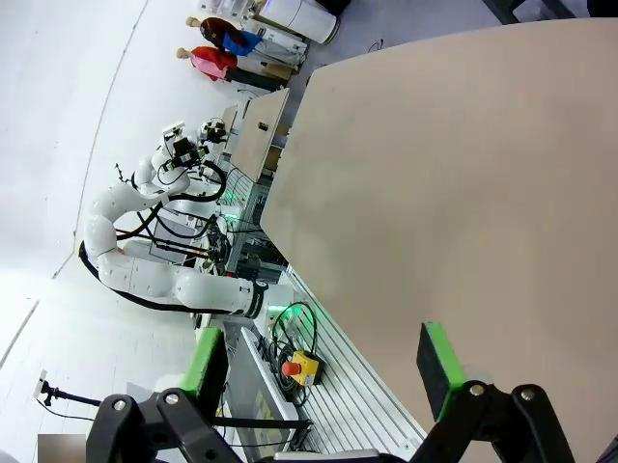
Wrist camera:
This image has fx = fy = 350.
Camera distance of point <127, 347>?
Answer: approx. 3.17 m
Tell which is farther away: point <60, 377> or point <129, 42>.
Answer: point <129, 42>
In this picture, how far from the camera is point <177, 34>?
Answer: approx. 4.54 m
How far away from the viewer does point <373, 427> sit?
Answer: approx. 0.68 m
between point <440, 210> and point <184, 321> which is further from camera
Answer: point <184, 321>
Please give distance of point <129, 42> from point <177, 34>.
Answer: approx. 0.76 m
